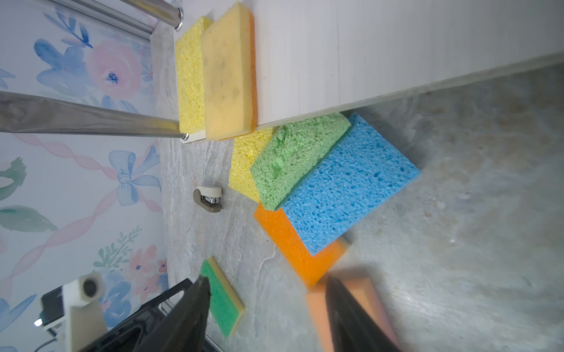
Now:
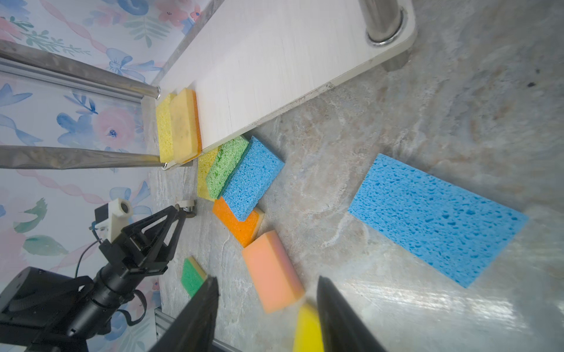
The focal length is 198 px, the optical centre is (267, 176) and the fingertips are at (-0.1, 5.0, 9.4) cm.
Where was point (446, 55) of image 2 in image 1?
out of view
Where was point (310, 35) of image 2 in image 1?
out of view
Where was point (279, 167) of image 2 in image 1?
[411, 182]
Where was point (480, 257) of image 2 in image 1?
out of view
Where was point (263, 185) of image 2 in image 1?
[372, 208]
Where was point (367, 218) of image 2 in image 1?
out of view
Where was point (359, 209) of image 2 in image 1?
out of view
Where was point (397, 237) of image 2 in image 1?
out of view
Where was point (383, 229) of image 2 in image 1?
out of view
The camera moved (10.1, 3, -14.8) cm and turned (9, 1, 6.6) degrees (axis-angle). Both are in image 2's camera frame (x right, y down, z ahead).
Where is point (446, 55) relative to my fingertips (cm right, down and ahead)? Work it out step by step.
Match in image 1: out of view, so can't triangulate
Depth ≈ 19.5 cm
Right of the camera ≈ 17.8 cm
Down from the camera ≈ -11.2 cm
From the fingertips = (right, down, depth) - fingertips = (17.8, -11.2, 19.5) - (-0.1, 5.0, 9.4) = (17.9, -16.2, 10.1) cm
If I closed now, would that point be between the fingertips? no
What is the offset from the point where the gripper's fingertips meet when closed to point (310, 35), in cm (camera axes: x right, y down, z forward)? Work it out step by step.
Match in image 1: out of view, so can't triangulate
Depth ≈ 21.7 cm
Right of the camera ≈ 4.8 cm
Down from the camera ≈ -14.5 cm
From the fingertips = (right, down, depth) - fingertips = (4.8, -14.5, 21.7) - (-0.1, 5.0, 9.4) = (4.9, -19.5, 12.3) cm
If I closed now, would that point be between the fingertips? no
